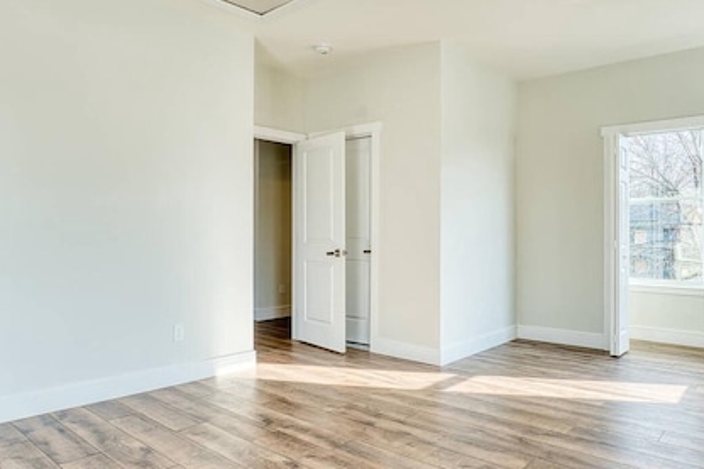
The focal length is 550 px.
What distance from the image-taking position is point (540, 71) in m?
5.36

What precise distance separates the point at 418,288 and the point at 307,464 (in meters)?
2.32

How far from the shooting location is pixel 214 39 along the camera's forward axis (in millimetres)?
4038

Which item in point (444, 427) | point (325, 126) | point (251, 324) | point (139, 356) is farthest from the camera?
point (325, 126)

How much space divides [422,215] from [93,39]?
9.01 feet

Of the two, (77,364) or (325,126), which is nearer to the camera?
(77,364)

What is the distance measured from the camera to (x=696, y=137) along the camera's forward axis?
562 cm

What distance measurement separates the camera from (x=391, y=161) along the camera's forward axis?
15.8 ft

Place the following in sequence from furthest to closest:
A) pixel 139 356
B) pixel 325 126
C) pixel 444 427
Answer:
pixel 325 126 → pixel 139 356 → pixel 444 427

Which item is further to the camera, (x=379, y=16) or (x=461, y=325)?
(x=461, y=325)

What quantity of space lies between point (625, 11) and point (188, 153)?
3.23 m

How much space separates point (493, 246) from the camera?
5299 millimetres

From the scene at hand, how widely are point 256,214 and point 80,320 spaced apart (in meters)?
3.78

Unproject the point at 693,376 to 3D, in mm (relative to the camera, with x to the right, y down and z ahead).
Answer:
(2579, 1079, 4239)

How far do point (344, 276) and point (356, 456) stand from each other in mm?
2463

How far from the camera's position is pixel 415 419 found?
321 centimetres

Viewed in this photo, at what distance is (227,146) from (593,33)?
9.70ft

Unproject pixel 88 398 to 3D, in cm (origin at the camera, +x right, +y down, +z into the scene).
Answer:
(-164, 102, 336)

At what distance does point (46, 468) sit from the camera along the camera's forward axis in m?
2.47

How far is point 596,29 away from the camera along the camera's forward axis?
4244 mm

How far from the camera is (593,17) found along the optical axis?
4009mm

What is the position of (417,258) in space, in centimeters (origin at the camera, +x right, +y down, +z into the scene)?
(55, 20, 466)

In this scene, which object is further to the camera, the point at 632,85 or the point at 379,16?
the point at 632,85
